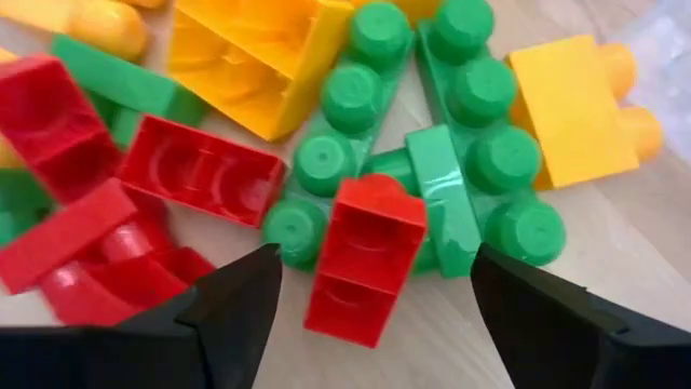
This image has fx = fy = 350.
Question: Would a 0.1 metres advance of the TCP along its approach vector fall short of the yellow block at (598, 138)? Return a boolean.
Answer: False

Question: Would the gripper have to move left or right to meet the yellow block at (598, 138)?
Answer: Right.

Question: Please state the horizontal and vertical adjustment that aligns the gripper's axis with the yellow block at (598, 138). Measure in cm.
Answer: 9.6 centimetres to the right / 2.7 centimetres up.

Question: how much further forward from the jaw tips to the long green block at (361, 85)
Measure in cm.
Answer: 6.6 centimetres.

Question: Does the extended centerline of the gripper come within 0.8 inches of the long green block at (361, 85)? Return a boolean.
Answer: False

